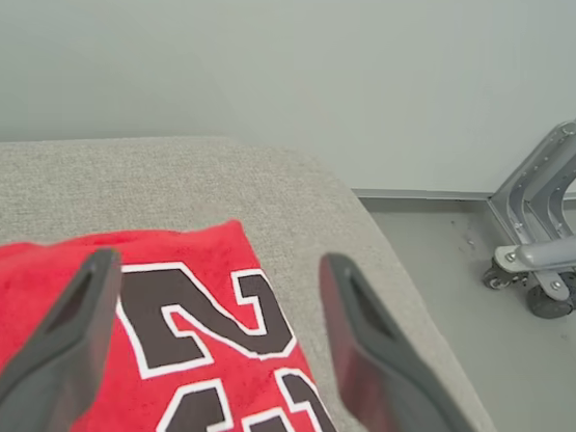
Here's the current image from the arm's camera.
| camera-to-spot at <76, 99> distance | 56.6 centimetres |
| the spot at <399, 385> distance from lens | 7.3 centimetres |
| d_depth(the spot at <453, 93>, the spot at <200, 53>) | 17.9 centimetres |
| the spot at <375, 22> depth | 61.9 centimetres |
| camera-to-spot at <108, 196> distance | 29.4 centimetres |
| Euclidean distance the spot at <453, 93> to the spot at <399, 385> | 74.0 centimetres |
